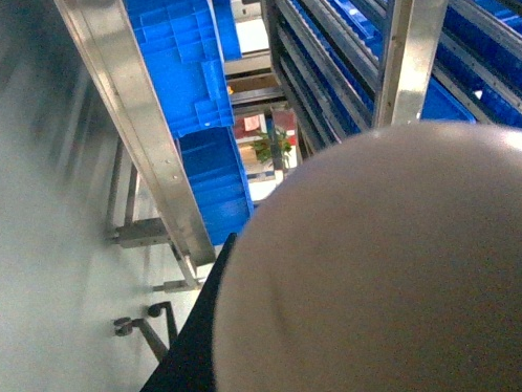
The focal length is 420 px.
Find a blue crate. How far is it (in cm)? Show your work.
Location: (218, 198)
Opposite edges: (194, 192), (245, 176)
Apparent size = √((245 − 194)² + (192 − 176)²) = 53 px
Actual size ≈ 14.6 cm
Distance = focal length × actual size ÷ apparent size = 420 × 14.6 ÷ 53 = 115.7 cm
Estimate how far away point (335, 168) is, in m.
0.091
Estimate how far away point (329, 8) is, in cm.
118.7
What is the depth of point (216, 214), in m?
1.237
